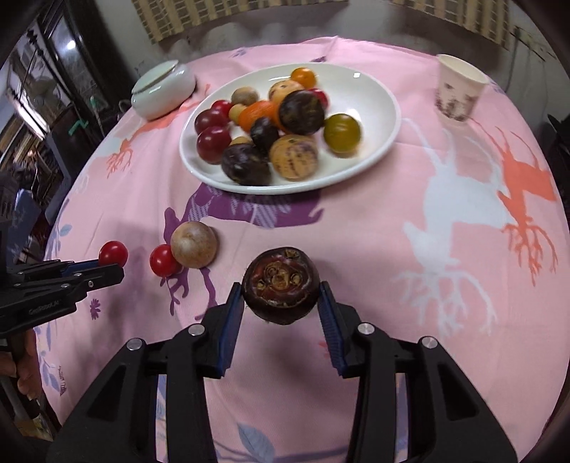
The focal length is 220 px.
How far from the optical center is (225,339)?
7.5cm

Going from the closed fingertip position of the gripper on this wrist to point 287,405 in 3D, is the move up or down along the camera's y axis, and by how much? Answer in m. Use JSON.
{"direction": "down", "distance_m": 0.091}

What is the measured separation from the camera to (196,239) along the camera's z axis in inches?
6.55

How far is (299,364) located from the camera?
0.14 metres

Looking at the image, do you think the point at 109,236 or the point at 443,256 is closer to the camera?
the point at 443,256

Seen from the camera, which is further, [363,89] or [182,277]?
[363,89]

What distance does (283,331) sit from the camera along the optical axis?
0.15 m

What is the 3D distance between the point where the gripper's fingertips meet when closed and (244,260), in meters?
0.06

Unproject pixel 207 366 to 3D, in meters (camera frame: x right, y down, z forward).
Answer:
(-0.026, 0.045, 0.061)

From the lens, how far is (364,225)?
17.3 centimetres

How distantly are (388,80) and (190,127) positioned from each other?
0.30m

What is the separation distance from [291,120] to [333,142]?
0.04m

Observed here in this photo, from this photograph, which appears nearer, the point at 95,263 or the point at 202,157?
the point at 95,263

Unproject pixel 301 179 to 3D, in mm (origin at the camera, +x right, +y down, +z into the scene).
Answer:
(17, -47, 191)

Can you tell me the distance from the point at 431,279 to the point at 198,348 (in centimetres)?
16.6

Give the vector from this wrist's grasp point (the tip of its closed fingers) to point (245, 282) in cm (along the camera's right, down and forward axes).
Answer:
(-2.1, -1.0, -1.4)

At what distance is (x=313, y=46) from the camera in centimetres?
34.1

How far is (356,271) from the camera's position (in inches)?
6.27

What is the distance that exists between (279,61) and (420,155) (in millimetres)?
315

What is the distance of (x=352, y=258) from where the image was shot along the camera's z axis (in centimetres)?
16.4

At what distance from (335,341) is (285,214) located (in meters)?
0.13

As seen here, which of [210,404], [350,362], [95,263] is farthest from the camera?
[95,263]

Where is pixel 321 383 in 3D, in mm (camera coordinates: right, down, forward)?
(28, 108, 129)

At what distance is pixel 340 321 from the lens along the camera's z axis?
8.2 centimetres

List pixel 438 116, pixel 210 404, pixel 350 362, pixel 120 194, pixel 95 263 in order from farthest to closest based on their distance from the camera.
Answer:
pixel 120 194, pixel 438 116, pixel 95 263, pixel 210 404, pixel 350 362

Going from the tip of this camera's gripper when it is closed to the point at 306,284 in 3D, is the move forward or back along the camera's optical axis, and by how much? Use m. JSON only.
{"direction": "back", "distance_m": 0.019}

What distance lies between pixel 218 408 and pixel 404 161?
0.28 m
